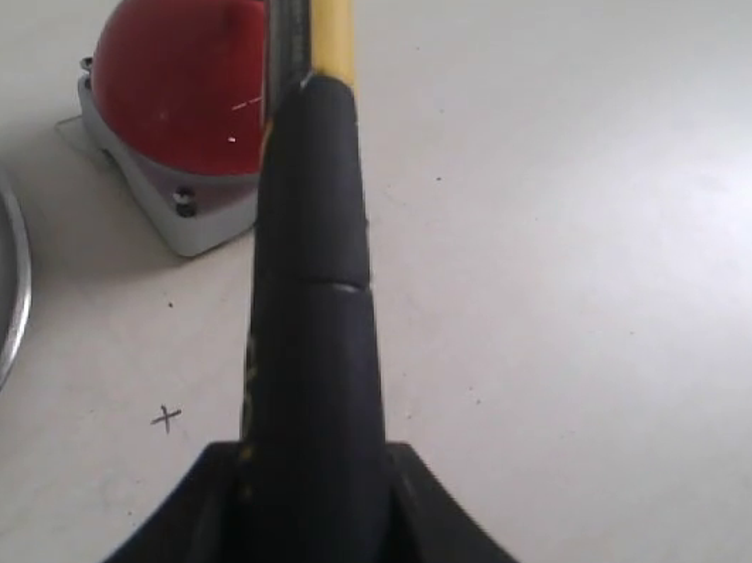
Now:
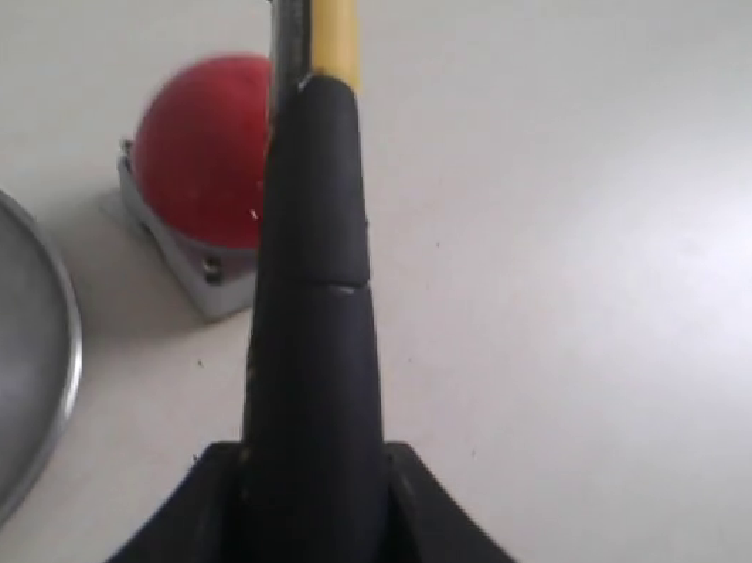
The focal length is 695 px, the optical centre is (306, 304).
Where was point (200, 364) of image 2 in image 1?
[171, 305]
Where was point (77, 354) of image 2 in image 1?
[26, 292]
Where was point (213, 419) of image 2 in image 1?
[184, 365]
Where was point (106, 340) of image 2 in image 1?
[63, 278]
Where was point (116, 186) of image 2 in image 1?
[76, 108]
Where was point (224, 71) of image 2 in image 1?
out of view
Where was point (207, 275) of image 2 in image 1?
[179, 207]
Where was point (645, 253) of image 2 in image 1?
[664, 188]
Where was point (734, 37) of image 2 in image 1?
out of view
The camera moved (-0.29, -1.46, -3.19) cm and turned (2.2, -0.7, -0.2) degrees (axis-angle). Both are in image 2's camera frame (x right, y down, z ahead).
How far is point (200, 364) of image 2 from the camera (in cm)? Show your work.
Same point in image 1: (171, 305)
Lens distortion: small
With the camera's turn undone = (171, 305) rotated by (-2.2, 0.7, 0.2) degrees = (180, 331)
Shift in y = 331 − 364 = -33 px
Pixels from centre = 331 − 304 = 27 px
Depth = (focal length × move down − pixels from centre × move ahead) / shift = (695 × (-1.46) − 27 × (-3.19)) / (-33) = (-1014.7 − (-86.13)) / (-33) = -928.57 / (-33) = 28.1 cm
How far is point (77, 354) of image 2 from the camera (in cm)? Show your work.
Same point in image 1: (26, 292)
Lens distortion: small
With the camera's turn undone = (26, 292) rotated by (-2.2, 0.7, 0.2) degrees = (36, 318)
Shift in x = 36 − 77 = -41 px
Pixels from centre = 36 − 306 = -270 px
Depth = (focal length × move right − pixels from centre × move ahead) / shift = (695 × (-0.29) − (-270) × (-3.19)) / (-41) = (-201.55 − 861.3) / (-41) = -1062.85 / (-41) = 25.9 cm
